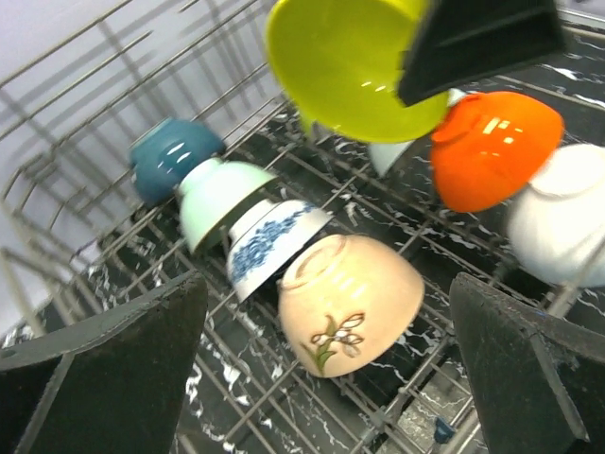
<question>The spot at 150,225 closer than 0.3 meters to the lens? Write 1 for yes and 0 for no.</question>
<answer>0</answer>
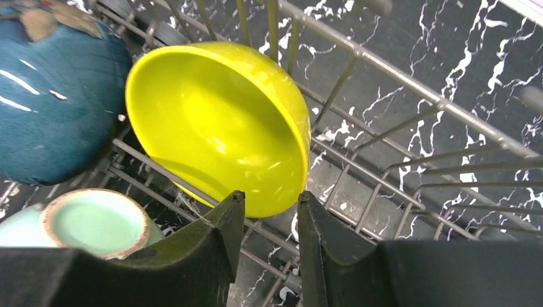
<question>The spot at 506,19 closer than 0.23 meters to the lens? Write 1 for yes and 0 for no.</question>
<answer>0</answer>
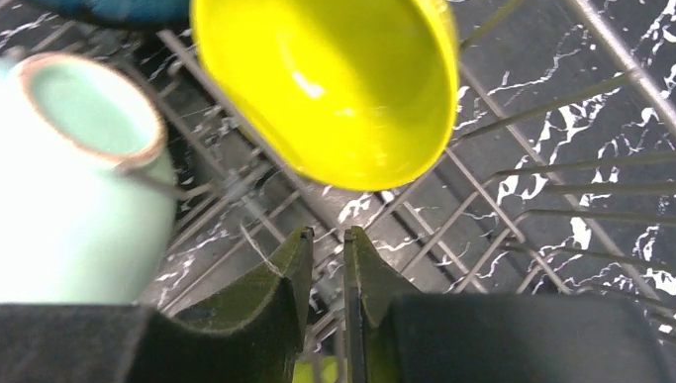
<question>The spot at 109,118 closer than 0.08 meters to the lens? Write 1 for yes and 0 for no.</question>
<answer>0</answer>
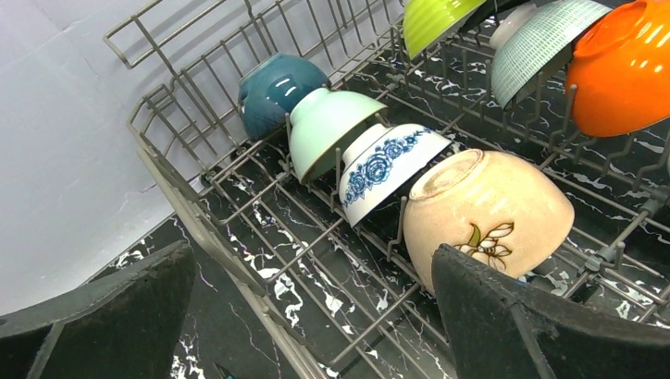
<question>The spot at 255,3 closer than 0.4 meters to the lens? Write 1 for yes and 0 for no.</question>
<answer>0</answer>
